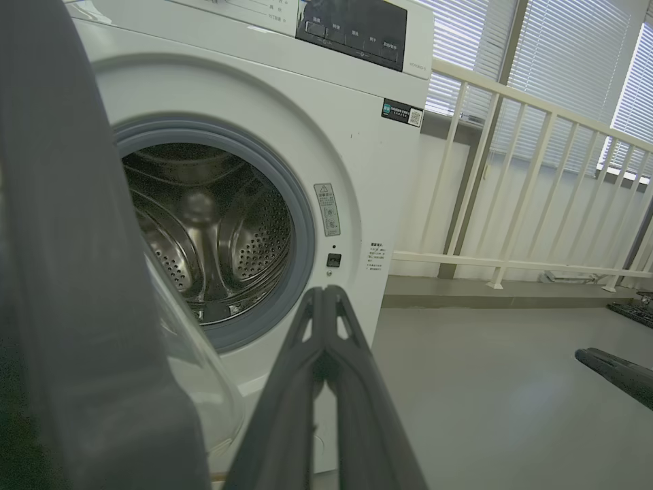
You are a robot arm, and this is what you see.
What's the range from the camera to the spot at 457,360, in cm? Depth: 111.7 centimeters.
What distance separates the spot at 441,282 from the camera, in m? Maybe 1.592 meters.
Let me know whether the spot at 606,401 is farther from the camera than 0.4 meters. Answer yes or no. yes
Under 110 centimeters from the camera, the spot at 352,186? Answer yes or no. yes
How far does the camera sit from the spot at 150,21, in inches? The camera is 12.9 inches from the spot at 150,21.
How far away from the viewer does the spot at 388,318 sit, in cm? I'd estimate 135.4 centimeters.
